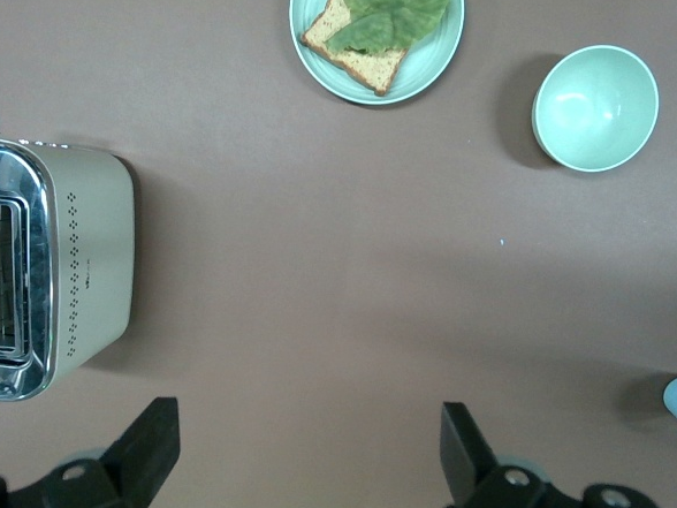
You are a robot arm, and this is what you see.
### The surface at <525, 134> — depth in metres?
0.547

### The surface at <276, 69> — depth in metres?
0.541

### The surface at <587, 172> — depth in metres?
0.553

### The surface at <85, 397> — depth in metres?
0.618

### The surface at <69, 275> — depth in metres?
0.437

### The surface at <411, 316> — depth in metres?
0.588

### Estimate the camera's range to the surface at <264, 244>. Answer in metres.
0.577

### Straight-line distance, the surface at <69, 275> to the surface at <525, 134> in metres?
0.535

